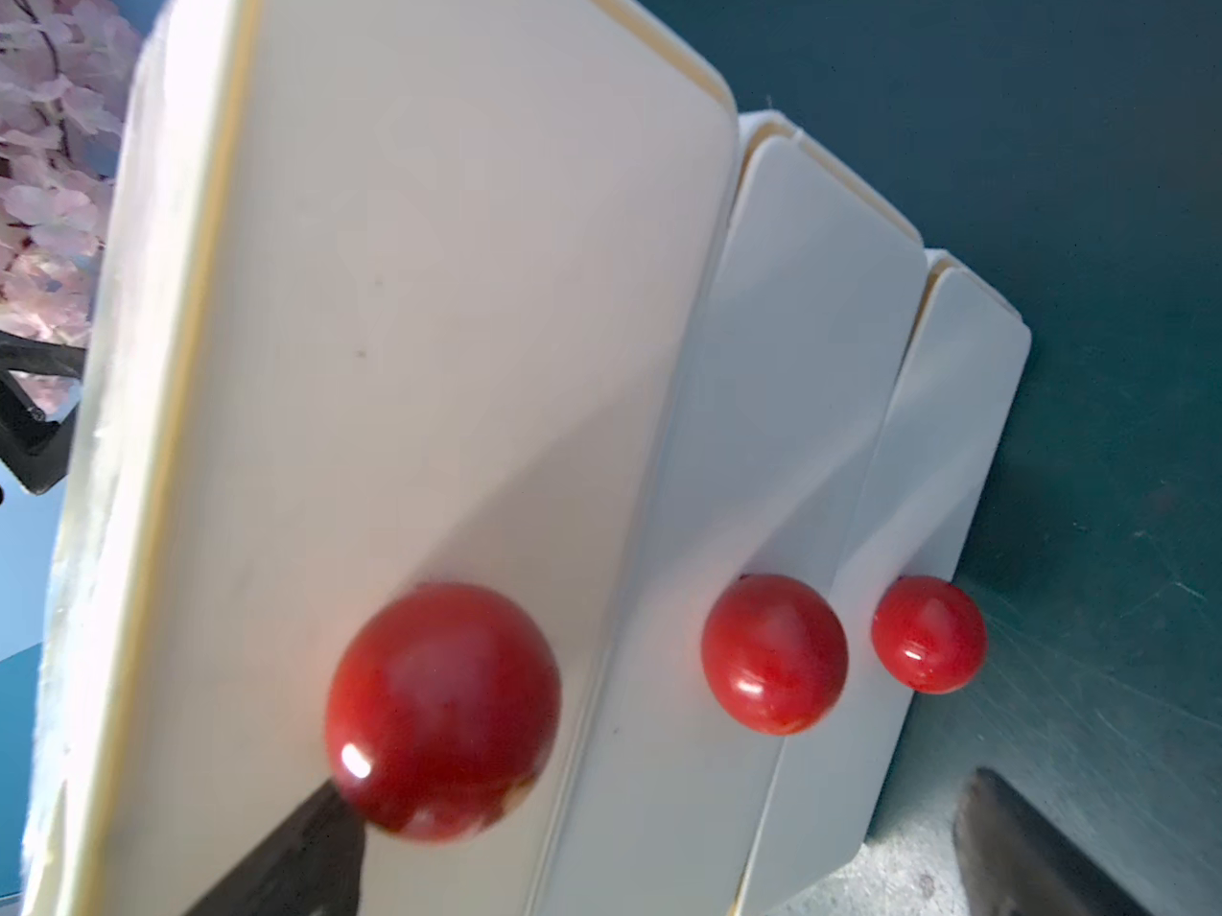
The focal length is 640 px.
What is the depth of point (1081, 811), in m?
0.189
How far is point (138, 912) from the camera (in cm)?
8.6
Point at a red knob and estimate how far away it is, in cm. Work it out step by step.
Location: (442, 715)
Edges: (332, 684), (552, 739)
Size in pixels = sqrt((552 - 332)**2 + (739 - 684)**2) = 227 px
Real size ~ 3.1 cm
Distance from the camera = focal length * real size / size in pixels = 640 * 3.1 / 227 = 8.7 cm
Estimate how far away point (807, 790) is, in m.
0.189
